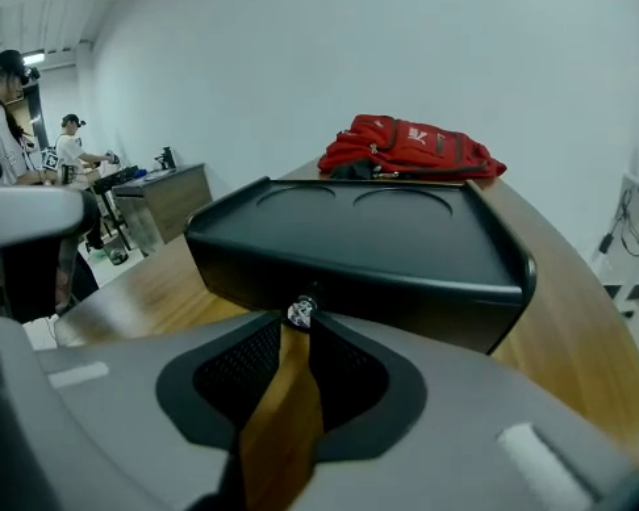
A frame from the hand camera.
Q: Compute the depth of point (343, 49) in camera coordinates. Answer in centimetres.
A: I'd estimate 52.8 centimetres.
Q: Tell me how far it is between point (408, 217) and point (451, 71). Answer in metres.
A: Estimated: 0.810 metres.
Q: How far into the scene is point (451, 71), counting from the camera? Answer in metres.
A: 0.468 metres, roughly.
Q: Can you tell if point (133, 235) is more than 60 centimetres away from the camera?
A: yes
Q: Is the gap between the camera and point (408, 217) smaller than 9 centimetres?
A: no
